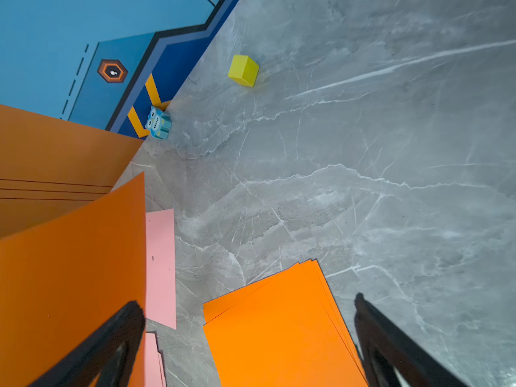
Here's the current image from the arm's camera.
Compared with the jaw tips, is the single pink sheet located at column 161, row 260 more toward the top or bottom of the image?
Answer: The single pink sheet located at column 161, row 260 is closer to the top edge than the jaw tips.
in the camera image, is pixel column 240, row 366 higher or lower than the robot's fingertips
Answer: In the camera image, pixel column 240, row 366 appears lower than the robot's fingertips.
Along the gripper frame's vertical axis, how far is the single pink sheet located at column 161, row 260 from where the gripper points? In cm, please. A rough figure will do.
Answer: For the arm to point straight at the single pink sheet located at column 161, row 260, its up/down shift in gripper coordinates is 24 cm down.
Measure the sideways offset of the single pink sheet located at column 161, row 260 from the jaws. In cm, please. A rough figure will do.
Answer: Roughly 18 cm left for the single pink sheet located at column 161, row 260.
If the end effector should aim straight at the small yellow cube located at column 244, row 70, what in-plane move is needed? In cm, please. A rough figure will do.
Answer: 1 cm left and 9 cm up, then it's aligned.
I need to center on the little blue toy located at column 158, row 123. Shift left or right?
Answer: Confirmed: left.
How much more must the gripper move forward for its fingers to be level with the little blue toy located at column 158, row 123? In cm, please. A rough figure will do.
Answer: Approx. 40 cm.
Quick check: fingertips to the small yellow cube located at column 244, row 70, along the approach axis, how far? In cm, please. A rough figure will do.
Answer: That'd be 28 cm.
